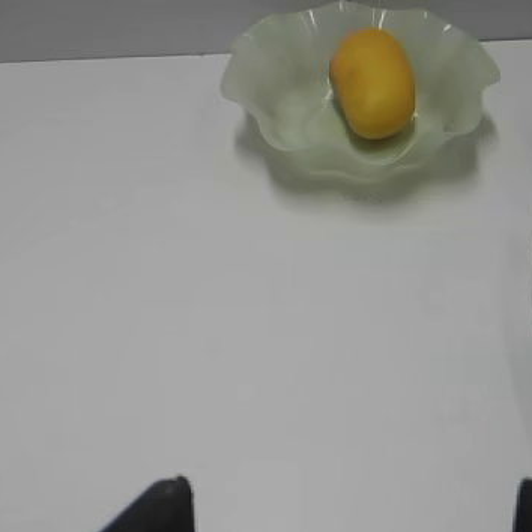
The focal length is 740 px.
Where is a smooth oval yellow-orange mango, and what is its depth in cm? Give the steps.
Location: (371, 75)
Edge pixels: (337, 97), (410, 69)
Span in pixels = sqrt((410 - 337)^2 + (97 - 69)^2) = 78 px
Physical span: about 6.0 cm
Depth = focal length * physical span / span in pixels = 740 * 6.0 / 78 = 56.9 cm
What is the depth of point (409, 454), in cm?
40.2
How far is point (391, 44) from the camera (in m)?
0.591
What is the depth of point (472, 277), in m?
0.492
